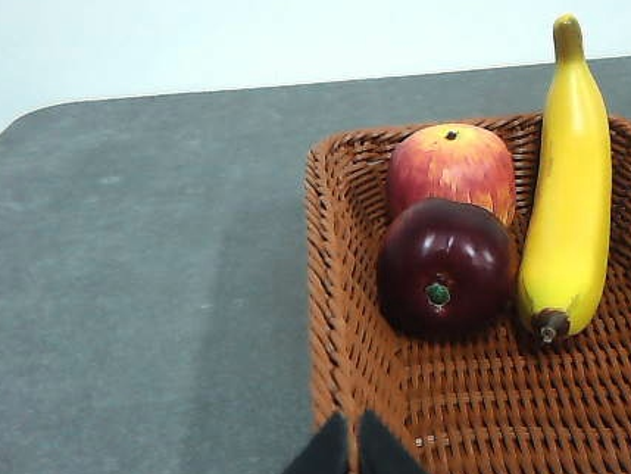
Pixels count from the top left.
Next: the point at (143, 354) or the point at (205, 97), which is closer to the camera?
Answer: the point at (143, 354)
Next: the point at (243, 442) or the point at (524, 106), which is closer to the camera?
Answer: the point at (243, 442)
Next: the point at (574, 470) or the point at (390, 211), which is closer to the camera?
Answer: the point at (574, 470)
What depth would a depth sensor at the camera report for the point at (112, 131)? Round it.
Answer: 0.64 m
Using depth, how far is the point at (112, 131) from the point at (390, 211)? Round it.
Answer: 0.36 m
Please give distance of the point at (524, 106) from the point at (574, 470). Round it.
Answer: 0.43 m
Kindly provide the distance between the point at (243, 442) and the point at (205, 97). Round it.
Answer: 0.49 m
